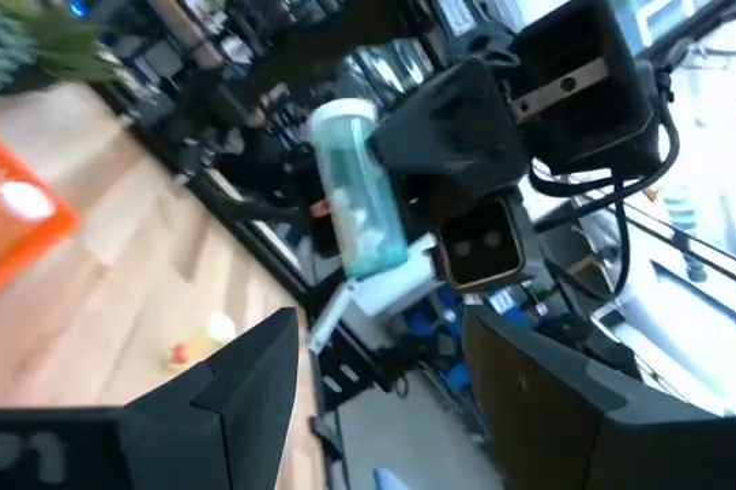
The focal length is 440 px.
### For a vector drawn from the round white cap at (x=25, y=202) to the bottle at (x=367, y=225) in image coordinates, does its horizontal component point right or left?
A) left
B) right
B

### Suppose the round white cap at (x=25, y=202) is centered in the frame; which way should the camera turn to center the bottle at (x=367, y=225) instead, right or left?
A) right
B) left
A

### If the bottle at (x=367, y=225) and the round white cap at (x=25, y=202) swapped places, would the bottle at (x=367, y=225) end up farther from the camera than it is now?
A) no
B) yes
B

### Suppose you skip the bottle at (x=367, y=225) except when it is farther from the camera than the round white cap at (x=25, y=202). Do you skip the bottle at (x=367, y=225)?
A) no
B) yes
B

